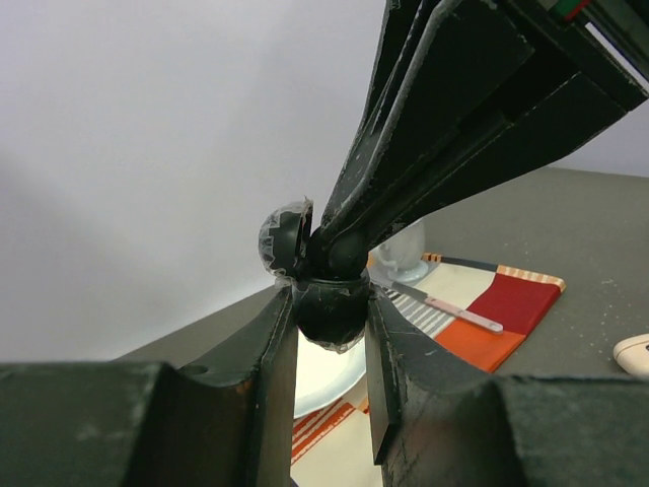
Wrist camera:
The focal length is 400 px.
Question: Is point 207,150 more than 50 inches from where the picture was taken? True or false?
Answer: False.

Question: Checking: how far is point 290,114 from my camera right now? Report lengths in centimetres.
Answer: It's 69.4 centimetres away.

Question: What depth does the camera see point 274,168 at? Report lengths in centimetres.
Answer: Roughly 70.6 centimetres from the viewpoint.

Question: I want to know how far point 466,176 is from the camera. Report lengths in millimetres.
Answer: Roughly 104 millimetres.

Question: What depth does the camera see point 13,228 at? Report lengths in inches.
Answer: Maybe 22.4 inches.

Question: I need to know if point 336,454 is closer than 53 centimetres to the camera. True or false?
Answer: True.

